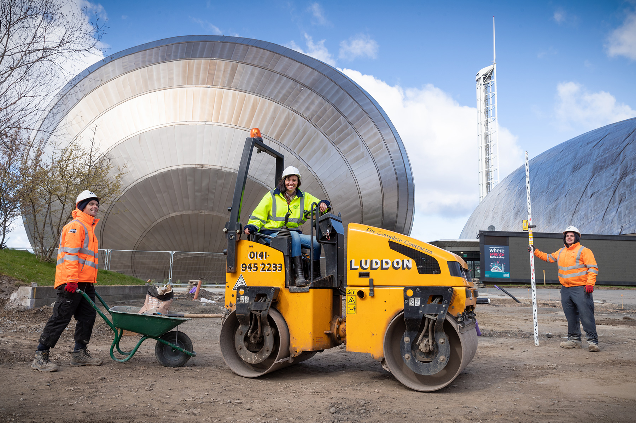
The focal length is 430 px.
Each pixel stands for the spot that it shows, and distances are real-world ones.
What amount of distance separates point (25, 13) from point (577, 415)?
10.2 m

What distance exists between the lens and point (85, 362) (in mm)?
4855

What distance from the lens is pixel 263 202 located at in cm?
484

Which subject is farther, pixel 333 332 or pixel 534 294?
pixel 534 294

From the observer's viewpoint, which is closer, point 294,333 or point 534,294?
point 294,333

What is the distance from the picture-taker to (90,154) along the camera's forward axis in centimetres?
1314

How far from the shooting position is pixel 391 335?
421cm

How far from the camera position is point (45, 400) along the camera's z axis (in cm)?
345

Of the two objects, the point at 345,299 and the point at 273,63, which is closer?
the point at 345,299

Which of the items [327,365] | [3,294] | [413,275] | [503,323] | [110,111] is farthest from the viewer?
[110,111]

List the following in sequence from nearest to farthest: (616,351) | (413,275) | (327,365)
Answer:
(413,275) < (327,365) < (616,351)

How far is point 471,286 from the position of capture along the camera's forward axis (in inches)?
173

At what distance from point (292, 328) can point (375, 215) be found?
12134 millimetres

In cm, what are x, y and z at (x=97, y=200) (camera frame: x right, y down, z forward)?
(-272, -14, 525)

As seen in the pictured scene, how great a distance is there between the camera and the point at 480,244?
2627cm

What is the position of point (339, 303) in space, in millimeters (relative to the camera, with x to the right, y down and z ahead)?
(235, 1024, 4734)

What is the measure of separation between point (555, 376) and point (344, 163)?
11.5m

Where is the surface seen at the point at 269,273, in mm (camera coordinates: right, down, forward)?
(-530, 676, 4633)

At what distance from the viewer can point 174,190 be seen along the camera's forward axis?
1471cm

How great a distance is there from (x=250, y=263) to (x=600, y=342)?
6328mm

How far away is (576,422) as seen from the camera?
307 centimetres

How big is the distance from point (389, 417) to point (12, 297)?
7.79 meters

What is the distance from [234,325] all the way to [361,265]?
64.3 inches
